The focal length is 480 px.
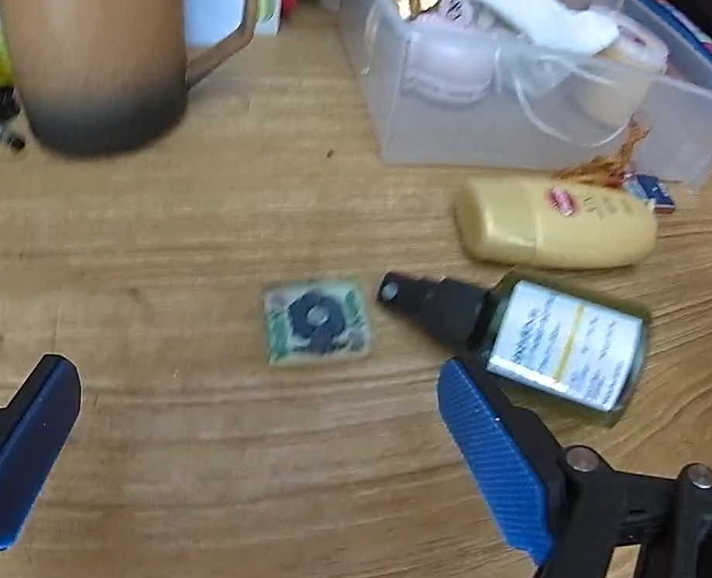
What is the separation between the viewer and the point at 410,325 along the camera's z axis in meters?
0.174

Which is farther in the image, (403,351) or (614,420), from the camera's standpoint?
(403,351)

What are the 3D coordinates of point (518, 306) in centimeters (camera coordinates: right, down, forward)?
(4.9, 0.6, 13.7)

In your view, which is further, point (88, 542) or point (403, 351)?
point (403, 351)

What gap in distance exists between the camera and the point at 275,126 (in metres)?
0.226

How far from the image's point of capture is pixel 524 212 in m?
0.186

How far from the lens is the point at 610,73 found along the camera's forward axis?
0.188 m

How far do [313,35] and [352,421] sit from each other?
0.258m

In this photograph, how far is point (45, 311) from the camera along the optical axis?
0.145 m

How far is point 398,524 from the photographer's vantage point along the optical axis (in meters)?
0.132

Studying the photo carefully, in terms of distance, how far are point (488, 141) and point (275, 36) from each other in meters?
0.164

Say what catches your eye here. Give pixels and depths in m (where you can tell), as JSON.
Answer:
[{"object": "clear bin", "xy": [570, 138]}, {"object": "yellow lotion bottle", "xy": [555, 224], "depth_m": 0.186}]

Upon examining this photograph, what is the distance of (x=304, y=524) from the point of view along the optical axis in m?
0.127

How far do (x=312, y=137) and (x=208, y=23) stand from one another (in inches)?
4.70

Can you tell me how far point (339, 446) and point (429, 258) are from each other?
87mm

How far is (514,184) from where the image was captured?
0.637 feet

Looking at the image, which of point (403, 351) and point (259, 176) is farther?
point (259, 176)

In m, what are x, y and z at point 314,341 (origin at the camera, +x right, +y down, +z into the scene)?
(-0.013, 0.017, 0.149)
